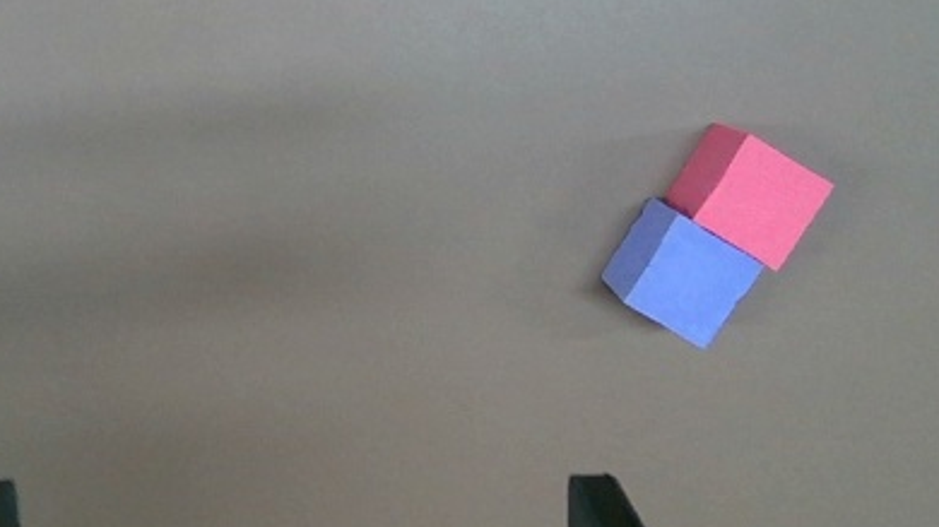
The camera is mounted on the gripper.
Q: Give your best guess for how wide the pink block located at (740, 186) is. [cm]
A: I'd say 7.5 centimeters.
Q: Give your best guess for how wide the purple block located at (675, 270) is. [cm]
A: I'd say 7.3 centimeters.
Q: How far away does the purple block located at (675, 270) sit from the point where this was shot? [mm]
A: 539 millimeters.
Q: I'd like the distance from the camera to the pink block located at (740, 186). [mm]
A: I'd estimate 534 millimeters.
